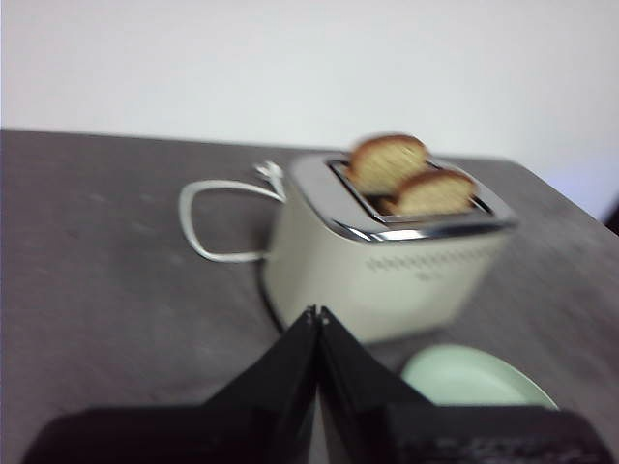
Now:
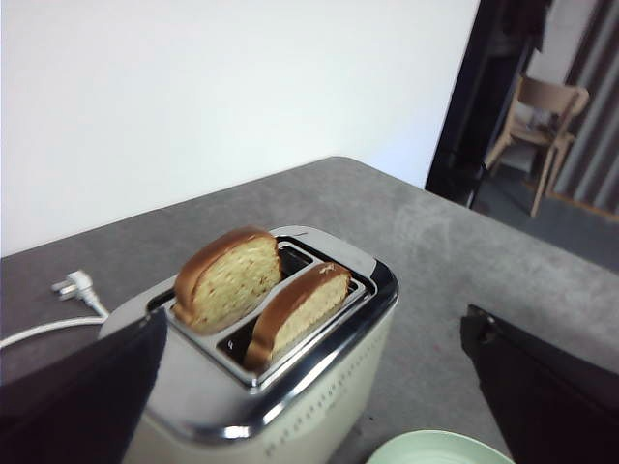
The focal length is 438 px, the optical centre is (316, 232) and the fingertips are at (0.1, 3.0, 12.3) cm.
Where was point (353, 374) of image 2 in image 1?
[450, 265]
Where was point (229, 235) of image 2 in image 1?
[395, 134]
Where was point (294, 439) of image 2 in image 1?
[391, 276]
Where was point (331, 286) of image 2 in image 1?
[457, 187]
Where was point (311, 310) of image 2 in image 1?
[435, 197]
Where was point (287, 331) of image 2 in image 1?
[412, 199]
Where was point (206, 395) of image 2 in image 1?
[346, 211]
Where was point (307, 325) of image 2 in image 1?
[428, 209]
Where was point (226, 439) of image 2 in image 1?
[352, 232]
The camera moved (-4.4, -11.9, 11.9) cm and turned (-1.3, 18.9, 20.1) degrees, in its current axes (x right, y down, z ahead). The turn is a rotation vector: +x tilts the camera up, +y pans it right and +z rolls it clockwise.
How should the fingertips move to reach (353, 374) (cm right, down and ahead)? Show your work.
Match in image 1: (450, 265)
Lens distortion: small
Without the rotation = (450, 265) rotated by (1.3, -18.9, -20.1) degrees = (306, 233)
Parallax in y = 233 − 374 = -141 px
Pixels from centre = 233 − 232 = 1 px
Depth = (focal length × move down − pixels from centre × move ahead) ÷ parallax = (438 × (-11.9) − 1 × 11.9) ÷ (-141) = (-5212.2 − 11.9) ÷ (-141) = -5224.1 ÷ (-141) = 37.1 cm
Right of the camera = (x − centre x) × depth ÷ focal length = (353 − 316) × 37.1 ÷ 438 = 3.1 cm
Down from the camera = (y − centre y) × depth ÷ focal length = (374 − 232) × 37.1 ÷ 438 = 12.0 cm
Offset = (right, down, depth) − fingertips = (3.1, 12.0, 37.1) − (0.1, 3.0, 12.3) = (3.0, 9.0, 24.8) cm
Is that point where the fingertips would close? no
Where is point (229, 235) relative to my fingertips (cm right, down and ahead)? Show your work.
Match in image 1: (395, 134)
Lens distortion: small
Without the rotation = (395, 134) rotated by (1.3, -18.9, -20.1) degrees = (211, 127)
Parallax in y = 127 − 235 = -108 px
Pixels from centre = 127 − 232 = -105 px
Depth = (focal length × move down − pixels from centre × move ahead) ÷ parallax = (438 × (-11.9) − (-105) × 11.9) ÷ (-108) = (-5212.2 − (-1249.5)) ÷ (-108) = -3962.7 ÷ (-108) = 36.7 cm
Right of the camera = (x − centre x) × depth ÷ focal length = (229 − 316) × 36.7 ÷ 438 = -7.3 cm
Down from the camera = (y − centre y) × depth ÷ focal length = (235 − 232) × 36.7 ÷ 438 = 0.3 cm
Offset = (right, down, depth) − fingertips = (-7.3, 0.3, 36.7) − (0.1, 3.0, 12.3) = (-7.4, -2.7, 24.4) cm
Is that point where the fingertips would close? no
